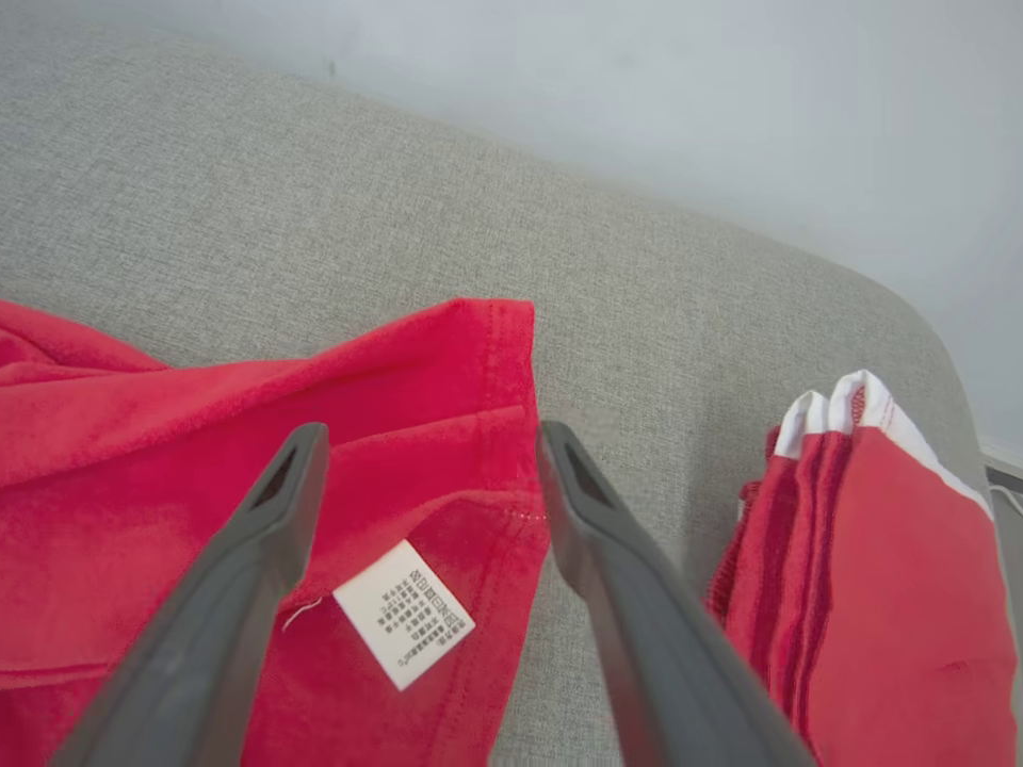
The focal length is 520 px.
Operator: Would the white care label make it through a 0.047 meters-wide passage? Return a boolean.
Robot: True
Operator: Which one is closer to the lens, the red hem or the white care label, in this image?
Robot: The white care label
